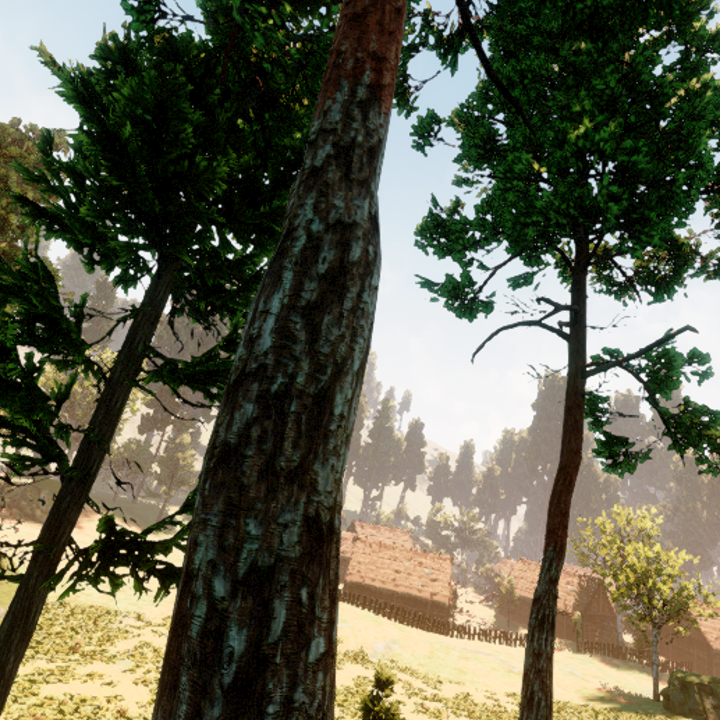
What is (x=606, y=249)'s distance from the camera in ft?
52.1

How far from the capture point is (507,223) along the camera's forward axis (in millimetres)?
11442

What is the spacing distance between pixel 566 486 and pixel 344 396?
11.9 metres

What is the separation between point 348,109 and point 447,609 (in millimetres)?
57692

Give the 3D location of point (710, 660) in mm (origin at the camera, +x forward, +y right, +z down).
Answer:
(53310, 41666, 35622)

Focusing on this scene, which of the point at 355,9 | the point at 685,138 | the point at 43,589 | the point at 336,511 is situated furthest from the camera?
the point at 43,589

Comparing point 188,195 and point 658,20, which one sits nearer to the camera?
point 188,195

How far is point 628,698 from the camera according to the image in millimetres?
31944

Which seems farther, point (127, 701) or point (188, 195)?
point (127, 701)

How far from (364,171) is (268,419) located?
8.00 ft

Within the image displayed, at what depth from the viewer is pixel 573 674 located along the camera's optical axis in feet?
123

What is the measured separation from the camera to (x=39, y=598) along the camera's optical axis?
10.5 meters

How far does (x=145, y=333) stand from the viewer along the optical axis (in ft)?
41.9

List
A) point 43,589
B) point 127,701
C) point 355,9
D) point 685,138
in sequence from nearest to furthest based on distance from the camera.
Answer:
point 355,9, point 685,138, point 43,589, point 127,701

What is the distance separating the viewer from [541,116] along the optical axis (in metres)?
15.8

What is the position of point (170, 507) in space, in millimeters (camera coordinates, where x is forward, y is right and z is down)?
(79607, -33428, 25982)

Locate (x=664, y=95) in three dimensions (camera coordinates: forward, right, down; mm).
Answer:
(11774, 8212, -7133)

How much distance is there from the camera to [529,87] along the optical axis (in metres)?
14.0

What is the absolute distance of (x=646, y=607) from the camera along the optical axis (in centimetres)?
3489

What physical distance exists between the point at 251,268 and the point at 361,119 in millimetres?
12584

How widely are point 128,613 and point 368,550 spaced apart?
3125 centimetres

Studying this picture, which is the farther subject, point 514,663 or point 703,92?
point 514,663

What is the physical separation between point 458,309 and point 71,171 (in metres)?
11.6
